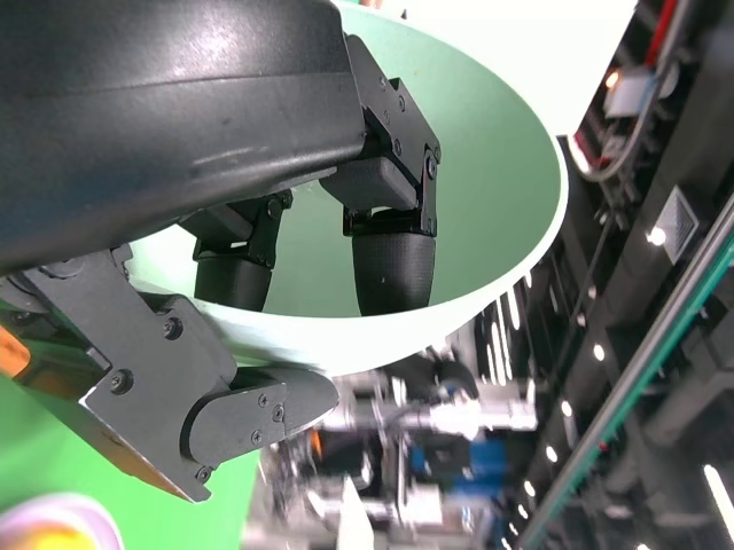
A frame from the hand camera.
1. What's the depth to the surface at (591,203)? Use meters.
5.36
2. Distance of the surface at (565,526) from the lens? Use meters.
5.94
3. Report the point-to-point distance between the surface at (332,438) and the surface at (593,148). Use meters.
4.55
